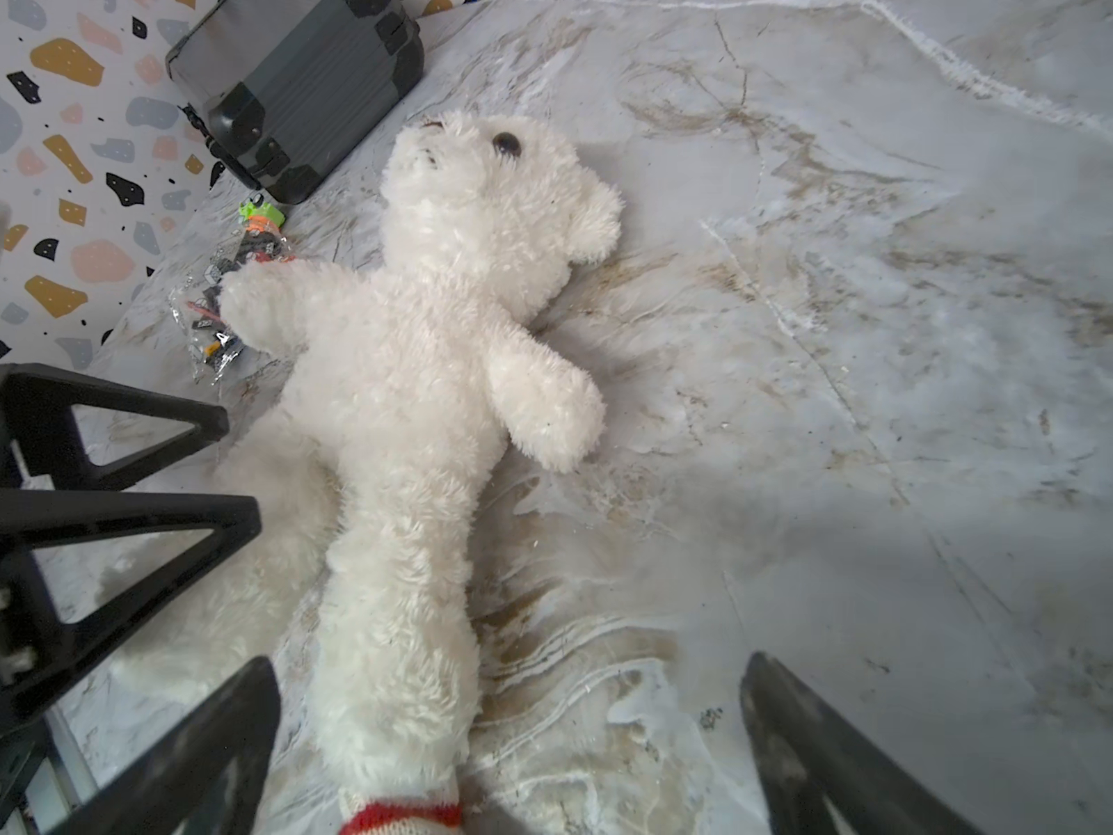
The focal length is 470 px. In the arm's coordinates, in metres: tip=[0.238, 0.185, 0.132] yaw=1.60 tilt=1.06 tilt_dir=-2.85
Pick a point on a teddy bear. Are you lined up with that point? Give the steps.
Teddy bear: at (426, 375)
Going straight down, the gripper lands at: (636, 694)
Error right in the image ≈ -0.063 m
Error up in the image ≈ 0.120 m
Image right, in the arm's axes = (cos(yaw), sin(yaw)) = (cos(1.60), sin(1.60)) = (-0.029, 1.000)
Image up, in the arm's axes = (-sin(yaw), cos(yaw)) = (-1.000, -0.029)
Move = error right × image right + error up × image up = -0.063 × (-0.029, 1.000) + 0.120 × (-1.000, -0.029) = (-0.118, -0.066) m
Target = tip + move = (0.238, 0.185) + (-0.118, -0.066) = (0.120, 0.119) m
Length of the move = √((-0.118)² + (-0.066)²) = 0.135 m
Lined up (within 0.02 m)? 0.135 ≥ 0.02, so no
